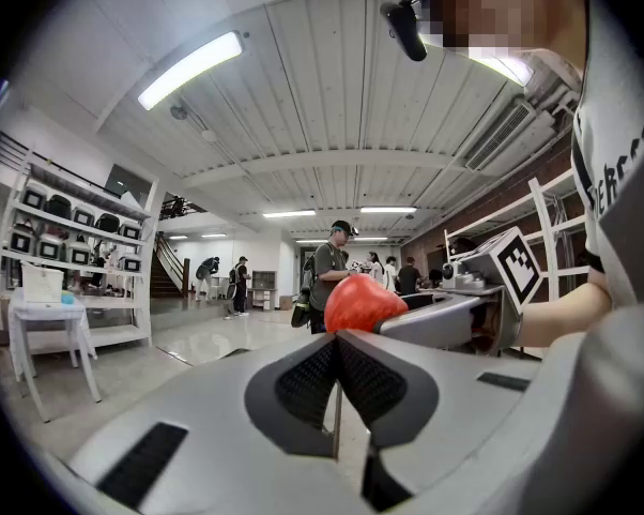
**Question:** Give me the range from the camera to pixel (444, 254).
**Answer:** about 2.87 meters

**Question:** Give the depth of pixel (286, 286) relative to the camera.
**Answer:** about 4.95 meters

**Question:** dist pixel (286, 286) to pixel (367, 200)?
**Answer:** about 3.42 meters

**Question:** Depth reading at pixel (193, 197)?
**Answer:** about 2.77 meters

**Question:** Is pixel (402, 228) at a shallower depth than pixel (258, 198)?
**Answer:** nope

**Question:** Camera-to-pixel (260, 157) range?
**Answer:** about 2.18 meters

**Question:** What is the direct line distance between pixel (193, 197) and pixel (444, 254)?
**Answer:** about 5.41 meters

